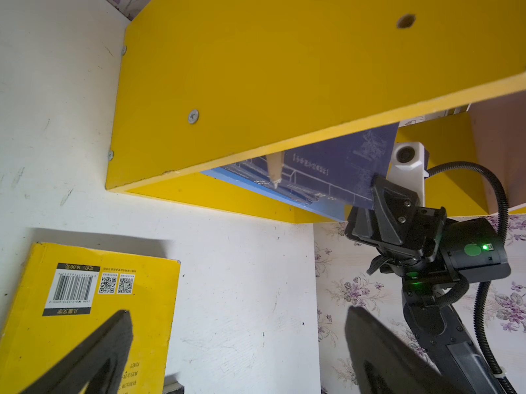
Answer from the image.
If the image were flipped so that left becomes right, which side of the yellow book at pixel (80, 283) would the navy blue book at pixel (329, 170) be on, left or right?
left
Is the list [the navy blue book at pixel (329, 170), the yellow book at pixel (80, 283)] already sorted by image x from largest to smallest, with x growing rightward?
yes
